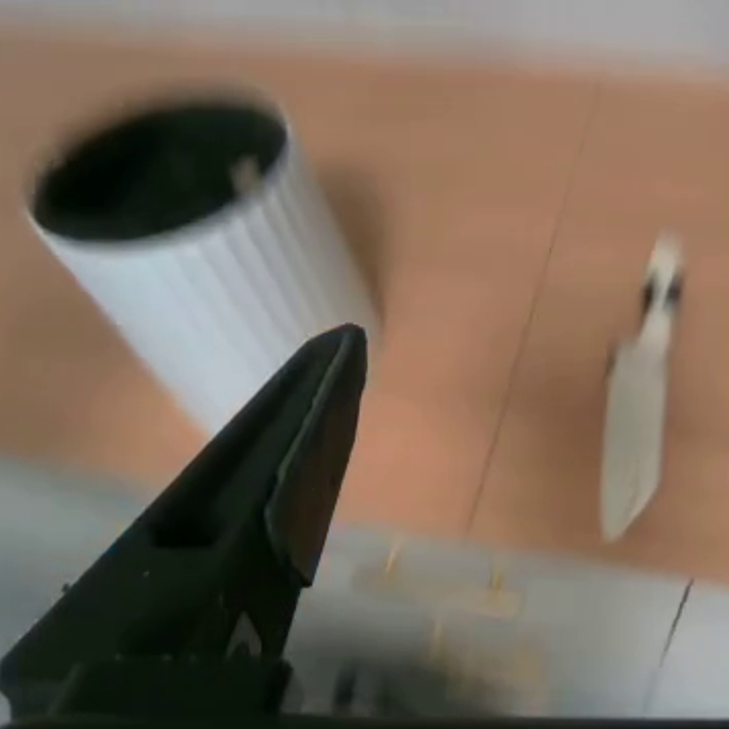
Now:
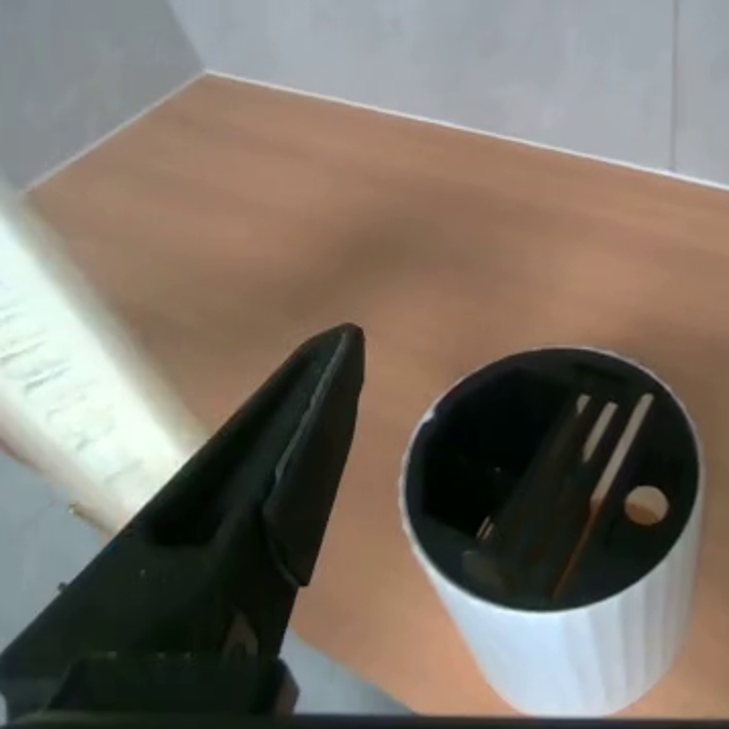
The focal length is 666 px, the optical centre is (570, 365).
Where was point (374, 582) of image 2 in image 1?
[69, 384]
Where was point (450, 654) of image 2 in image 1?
[151, 420]
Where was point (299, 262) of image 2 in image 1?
out of view
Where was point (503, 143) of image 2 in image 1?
out of view
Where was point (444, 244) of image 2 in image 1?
[117, 93]
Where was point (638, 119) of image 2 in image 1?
out of view
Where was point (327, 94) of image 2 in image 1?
out of view
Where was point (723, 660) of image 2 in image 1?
[399, 364]
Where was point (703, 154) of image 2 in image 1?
out of view
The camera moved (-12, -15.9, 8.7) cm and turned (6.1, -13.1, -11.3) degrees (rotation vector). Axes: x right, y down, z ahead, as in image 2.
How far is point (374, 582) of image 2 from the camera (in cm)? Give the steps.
Match in image 1: (69, 384)
Lens distortion: small
Without the rotation = (69, 384) rotated by (-6.1, 13.1, 11.3) degrees = (273, 376)
Disparity in y = 376 - 582 = -206 px
Pixels from centre = 376 - 365 = 11 px
Depth = (focal length × move down - pixels from centre × move ahead) / disparity = (666 × (-15.9) - 11 × 8.7) / (-206) = (-10589.4 - 95.7) / (-206) = -10685.1 / (-206) = 51.9 cm
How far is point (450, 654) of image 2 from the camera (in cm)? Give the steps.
Match in image 1: (151, 420)
Lens distortion: small
Without the rotation = (151, 420) rotated by (-6.1, 13.1, 11.3) degrees = (328, 421)
Disparity in y = 421 - 654 = -233 px
Pixels from centre = 421 - 365 = 56 px
Depth = (focal length × move down - pixels from centre × move ahead) / disparity = (666 × (-15.9) - 56 × 8.7) / (-233) = (-10589.4 - 487.2) / (-233) = -11076.6 / (-233) = 47.5 cm
